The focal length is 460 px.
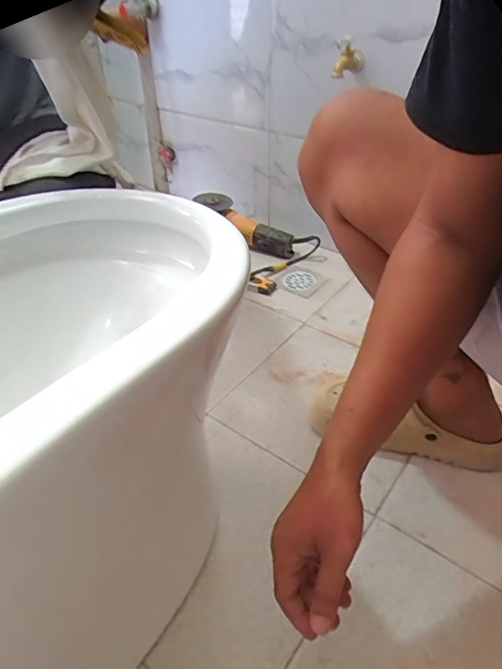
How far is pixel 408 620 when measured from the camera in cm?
51.0

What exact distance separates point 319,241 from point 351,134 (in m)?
0.60

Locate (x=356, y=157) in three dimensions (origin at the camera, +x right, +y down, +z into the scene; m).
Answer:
(0.112, -0.188, 0.489)

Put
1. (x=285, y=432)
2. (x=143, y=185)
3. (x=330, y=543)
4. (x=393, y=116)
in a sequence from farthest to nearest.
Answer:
(x=143, y=185)
(x=285, y=432)
(x=393, y=116)
(x=330, y=543)

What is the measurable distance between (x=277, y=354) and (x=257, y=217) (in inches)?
20.07

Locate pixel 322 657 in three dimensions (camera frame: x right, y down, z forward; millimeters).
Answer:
(76, 341, 486)

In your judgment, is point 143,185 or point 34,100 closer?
point 34,100

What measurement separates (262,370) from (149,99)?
2.359 ft

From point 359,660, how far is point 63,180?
26.87 inches

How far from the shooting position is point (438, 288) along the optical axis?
403 millimetres

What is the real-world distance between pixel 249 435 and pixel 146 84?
86.3 cm

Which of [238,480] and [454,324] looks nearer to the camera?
[454,324]

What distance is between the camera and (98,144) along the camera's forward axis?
654mm

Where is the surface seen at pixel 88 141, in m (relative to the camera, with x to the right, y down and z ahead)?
(-0.228, -0.271, 0.647)

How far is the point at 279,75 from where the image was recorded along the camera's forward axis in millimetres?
940

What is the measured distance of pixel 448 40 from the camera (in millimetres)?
290

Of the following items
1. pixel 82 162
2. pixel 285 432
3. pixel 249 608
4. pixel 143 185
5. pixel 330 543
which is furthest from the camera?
pixel 143 185

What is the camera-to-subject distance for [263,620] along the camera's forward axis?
514 mm

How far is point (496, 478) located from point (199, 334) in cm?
54.6

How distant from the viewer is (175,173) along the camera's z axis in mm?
1236

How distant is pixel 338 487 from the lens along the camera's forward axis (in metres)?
0.40

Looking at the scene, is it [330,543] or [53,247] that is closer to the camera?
[330,543]

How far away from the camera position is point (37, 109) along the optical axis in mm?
703
